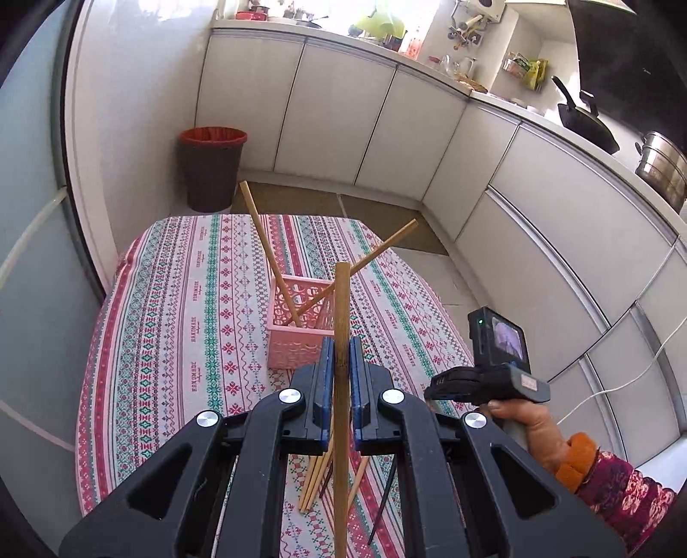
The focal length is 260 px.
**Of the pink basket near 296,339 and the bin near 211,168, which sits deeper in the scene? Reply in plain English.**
The bin, by depth.

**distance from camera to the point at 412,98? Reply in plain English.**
Somewhere near 97.1 centimeters.

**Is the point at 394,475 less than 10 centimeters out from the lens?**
no

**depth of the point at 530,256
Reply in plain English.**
That's 74.7 centimeters.

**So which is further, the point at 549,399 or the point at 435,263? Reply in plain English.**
My answer is the point at 435,263.

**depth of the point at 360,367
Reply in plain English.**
Approximately 9.6 centimeters.

